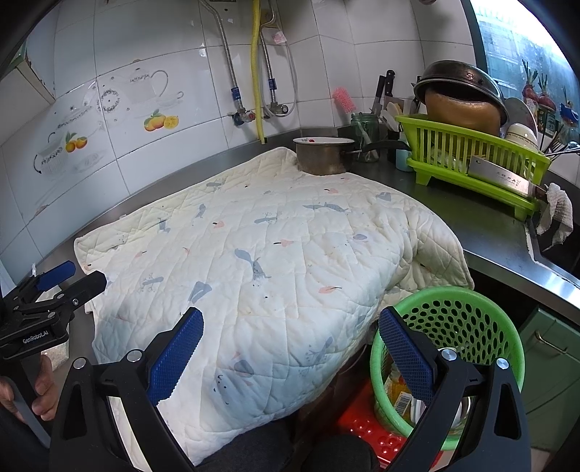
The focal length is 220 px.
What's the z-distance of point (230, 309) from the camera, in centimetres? 27.6 cm.
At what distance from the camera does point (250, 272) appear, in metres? 0.328 m.
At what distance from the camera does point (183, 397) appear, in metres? 0.178 m.
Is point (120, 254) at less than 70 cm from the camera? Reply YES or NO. YES.
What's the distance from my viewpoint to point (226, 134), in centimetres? 60.1 cm.
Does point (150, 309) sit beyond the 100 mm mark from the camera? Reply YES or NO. YES.
